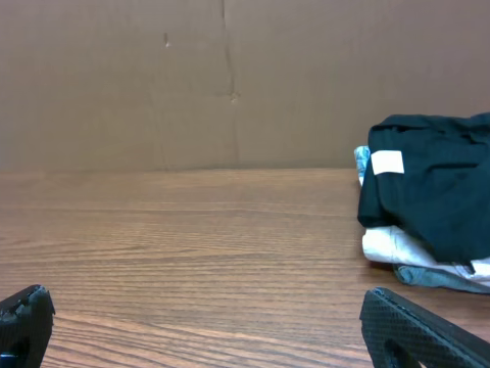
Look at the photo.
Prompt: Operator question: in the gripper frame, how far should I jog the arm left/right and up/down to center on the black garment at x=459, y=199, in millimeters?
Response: Right: 227 mm; down: 65 mm

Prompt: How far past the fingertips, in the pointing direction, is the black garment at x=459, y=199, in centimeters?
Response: 19.2 cm

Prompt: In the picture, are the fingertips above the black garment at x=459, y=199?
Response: No

